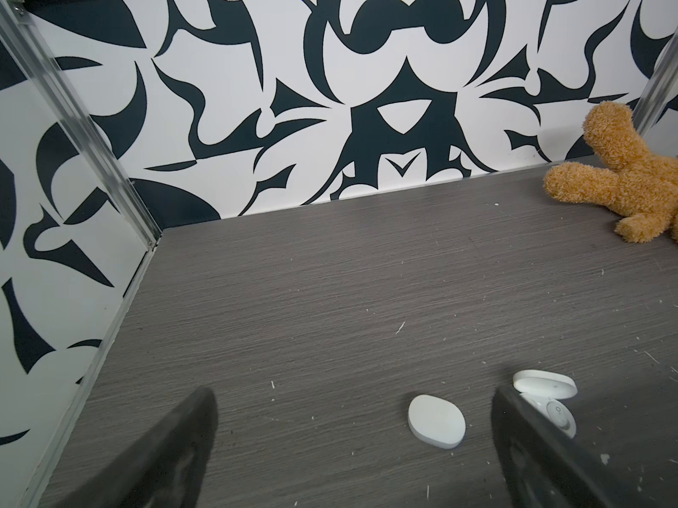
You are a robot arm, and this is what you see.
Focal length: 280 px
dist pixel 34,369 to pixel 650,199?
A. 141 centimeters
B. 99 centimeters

B

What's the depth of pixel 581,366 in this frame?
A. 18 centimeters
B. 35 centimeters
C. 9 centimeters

B

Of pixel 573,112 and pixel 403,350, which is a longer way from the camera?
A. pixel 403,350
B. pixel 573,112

B

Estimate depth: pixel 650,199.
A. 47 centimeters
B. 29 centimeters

A

